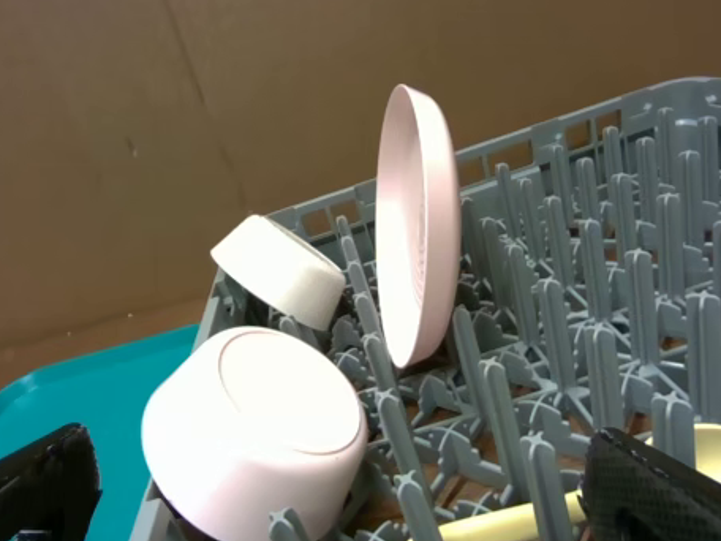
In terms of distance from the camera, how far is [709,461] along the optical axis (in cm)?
23.5

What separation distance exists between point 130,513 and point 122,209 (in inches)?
14.90

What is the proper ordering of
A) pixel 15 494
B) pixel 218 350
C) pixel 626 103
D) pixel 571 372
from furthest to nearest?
pixel 626 103 → pixel 571 372 → pixel 218 350 → pixel 15 494

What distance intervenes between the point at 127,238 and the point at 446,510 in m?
0.515

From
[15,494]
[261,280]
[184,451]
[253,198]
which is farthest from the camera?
[253,198]

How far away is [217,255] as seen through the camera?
0.394 metres

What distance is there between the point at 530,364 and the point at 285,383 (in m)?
0.175

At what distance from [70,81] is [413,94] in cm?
43.3

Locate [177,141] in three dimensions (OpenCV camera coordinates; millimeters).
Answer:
(-208, -146, 572)

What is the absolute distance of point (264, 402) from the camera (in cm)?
24.3

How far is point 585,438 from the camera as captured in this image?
28.7 cm

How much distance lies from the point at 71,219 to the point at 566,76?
0.595m

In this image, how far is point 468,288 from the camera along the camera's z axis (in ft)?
1.424

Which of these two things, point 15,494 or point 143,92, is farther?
point 143,92

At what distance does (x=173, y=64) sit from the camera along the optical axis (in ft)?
1.753

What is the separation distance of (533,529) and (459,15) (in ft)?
1.550

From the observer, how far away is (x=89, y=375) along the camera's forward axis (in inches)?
21.97

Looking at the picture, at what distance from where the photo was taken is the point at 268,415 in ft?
0.778

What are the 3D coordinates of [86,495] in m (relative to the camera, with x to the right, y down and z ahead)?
(-0.049, 0.041, 0.090)

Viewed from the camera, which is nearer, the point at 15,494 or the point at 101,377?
the point at 15,494

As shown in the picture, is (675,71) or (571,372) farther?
(675,71)

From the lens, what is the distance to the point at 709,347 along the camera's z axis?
253 mm

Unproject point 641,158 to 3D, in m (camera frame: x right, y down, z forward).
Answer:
(0.237, -0.094, 0.441)
